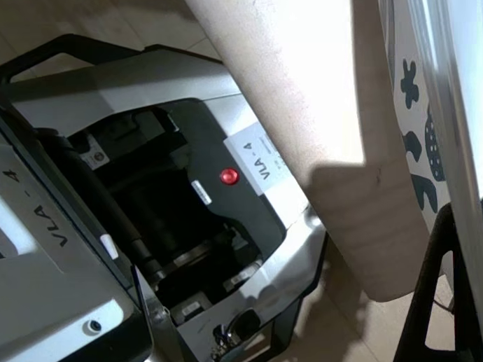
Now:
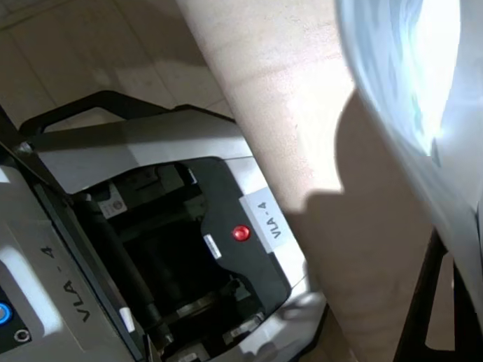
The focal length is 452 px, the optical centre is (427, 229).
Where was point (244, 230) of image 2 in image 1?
[232, 173]
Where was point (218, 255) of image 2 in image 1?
[208, 201]
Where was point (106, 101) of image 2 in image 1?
[71, 46]
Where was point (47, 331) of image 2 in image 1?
[19, 251]
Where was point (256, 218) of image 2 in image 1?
[243, 160]
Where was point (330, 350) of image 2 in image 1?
[334, 294]
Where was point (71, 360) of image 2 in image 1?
[51, 281]
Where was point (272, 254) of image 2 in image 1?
[263, 196]
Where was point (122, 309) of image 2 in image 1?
[103, 236]
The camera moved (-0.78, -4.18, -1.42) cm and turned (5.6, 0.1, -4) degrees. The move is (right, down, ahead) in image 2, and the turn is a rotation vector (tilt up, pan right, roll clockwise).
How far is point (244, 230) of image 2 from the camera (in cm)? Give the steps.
Same point in image 1: (232, 173)
Lens distortion: small
With the camera's turn undone = (232, 173) rotated by (-5.6, -0.1, 4) degrees = (236, 204)
Disparity in y = 204 - 230 = -26 px
Pixels from centre = 204 - 229 = -25 px
Depth = (focal length * move down - pixels from centre * move ahead) / disparity = (452 * (-4.18) - (-25) * (-1.42)) / (-26) = (-1889.36 - 35.5) / (-26) = -1924.86 / (-26) = 74.0 cm
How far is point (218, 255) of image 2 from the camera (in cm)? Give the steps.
Same point in image 1: (208, 201)
Lens distortion: small
With the camera's turn undone = (208, 201) rotated by (-5.6, -0.1, 4) degrees = (209, 230)
Disparity in y = 230 - 255 = -25 px
Pixels from centre = 230 - 229 = 1 px
Depth = (focal length * move down - pixels from centre * move ahead) / disparity = (452 * (-4.18) - 1 * (-1.42)) / (-25) = (-1889.36 - (-1.42)) / (-25) = -1887.94 / (-25) = 75.5 cm
